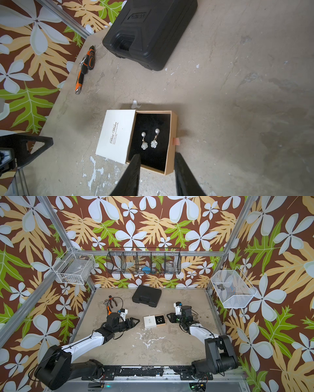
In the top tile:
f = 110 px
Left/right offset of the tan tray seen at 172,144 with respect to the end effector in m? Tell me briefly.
Roughly 0.023 m right.
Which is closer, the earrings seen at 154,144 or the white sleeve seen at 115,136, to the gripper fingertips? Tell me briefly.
I'd say the earrings.
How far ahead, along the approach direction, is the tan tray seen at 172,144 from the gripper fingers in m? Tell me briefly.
Still 0.060 m.
